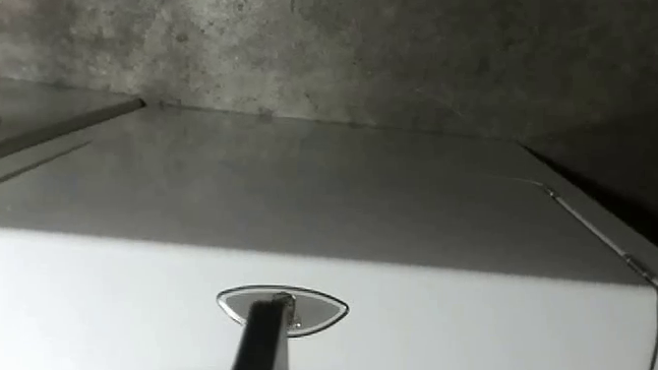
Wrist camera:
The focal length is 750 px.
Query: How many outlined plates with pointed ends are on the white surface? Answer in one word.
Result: One
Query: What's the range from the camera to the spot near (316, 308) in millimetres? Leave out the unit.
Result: 536
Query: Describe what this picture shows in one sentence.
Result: A close view of a smooth white and grey panel, apparently a door, with a dark bar in front of a pointed oval plate and a mottled grey surface at the top.
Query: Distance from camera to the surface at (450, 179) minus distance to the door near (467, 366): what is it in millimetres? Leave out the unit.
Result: 377
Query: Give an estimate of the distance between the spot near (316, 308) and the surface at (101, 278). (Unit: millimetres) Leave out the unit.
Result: 161
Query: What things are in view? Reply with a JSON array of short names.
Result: ["white and grey panel", "pointed oval plate", "dark bar", "mottled grey surface", "thin metal strip along the right edge"]
